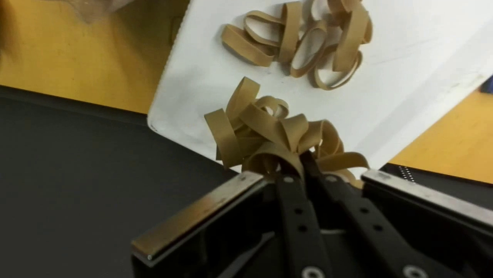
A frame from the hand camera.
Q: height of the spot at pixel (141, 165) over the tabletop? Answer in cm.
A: Its height is 6.2 centimetres.
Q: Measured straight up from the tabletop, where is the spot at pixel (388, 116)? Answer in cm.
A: Its height is 15.1 centimetres.
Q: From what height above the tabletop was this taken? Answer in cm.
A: The camera is at 42.9 centimetres.
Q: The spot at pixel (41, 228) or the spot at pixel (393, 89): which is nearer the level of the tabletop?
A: The spot at pixel (393, 89) is lower.
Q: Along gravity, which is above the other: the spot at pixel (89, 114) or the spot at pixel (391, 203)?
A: The spot at pixel (391, 203) is higher.
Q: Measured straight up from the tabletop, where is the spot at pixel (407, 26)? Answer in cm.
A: It's 15.0 centimetres up.
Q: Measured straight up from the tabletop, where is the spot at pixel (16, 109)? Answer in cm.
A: Its height is 2.1 centimetres.
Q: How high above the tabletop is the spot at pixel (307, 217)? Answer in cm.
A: Its height is 36.8 centimetres.
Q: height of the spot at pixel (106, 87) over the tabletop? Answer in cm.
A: Its height is 0.0 centimetres.
